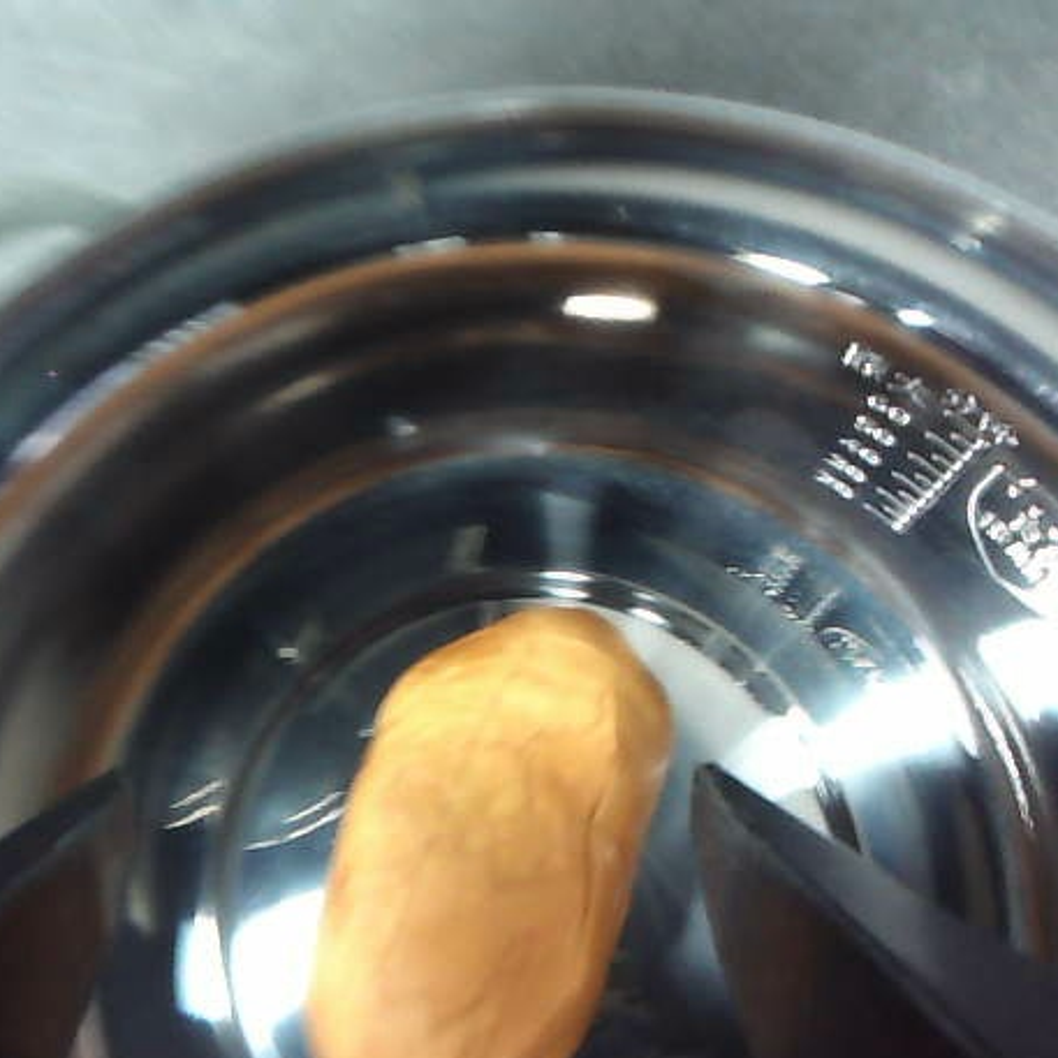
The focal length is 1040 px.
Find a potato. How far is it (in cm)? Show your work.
Location: (496, 846)
Opposite edges: (341, 823), (629, 905)
Size in pixels = √((629 - 341)² + (905 - 823)²) = 299 px
Real size ≈ 4.6 cm
Depth = focal length · real size / size in pixels = 1040 · 4.6 / 299 = 16.0 cm
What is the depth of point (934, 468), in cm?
16.0
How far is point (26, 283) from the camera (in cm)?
16.3
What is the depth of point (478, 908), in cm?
15.3
